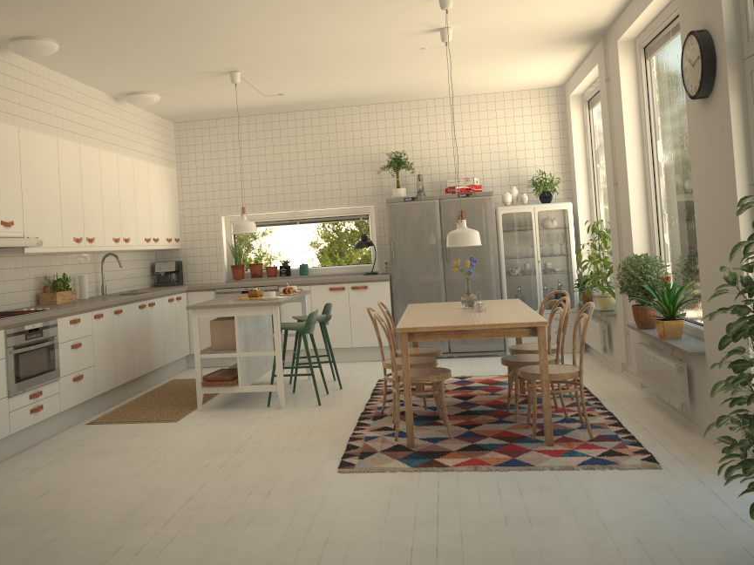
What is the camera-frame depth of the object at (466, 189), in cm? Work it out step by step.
Edges: (445, 190), (482, 188)
Physical size across the view ≈ 40.9 cm
Size in pixels = √((482 - 445)² + (190 - 188)²) = 37 px
Focal length ≈ 770 px
Depth = focal length × physical size / size in pixels = 770 × 40.9 / 37 = 851.2 cm
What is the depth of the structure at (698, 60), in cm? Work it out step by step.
Edges: (698, 29), (698, 98)
Physical size across the view ≈ 37.3 cm
Size in pixels = 98 - 29 = 69 px
Depth = focal length × physical size / size in pixels = 770 × 37.3 / 69 = 416.2 cm
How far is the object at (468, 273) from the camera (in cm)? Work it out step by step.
Edges: (469, 256), (469, 308)
Physical size across the view ≈ 38.6 cm
Size in pixels = 308 - 256 = 52 px
Depth = focal length × physical size / size in pixels = 770 × 38.6 / 52 = 571.6 cm
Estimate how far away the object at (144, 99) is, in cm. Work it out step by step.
Edges: (123, 98), (160, 98)
Physical size across the view ≈ 36.4 cm
Size in pixels = 160 - 123 = 37 px
Depth = focal length × physical size / size in pixels = 770 × 36.4 / 37 = 757.5 cm
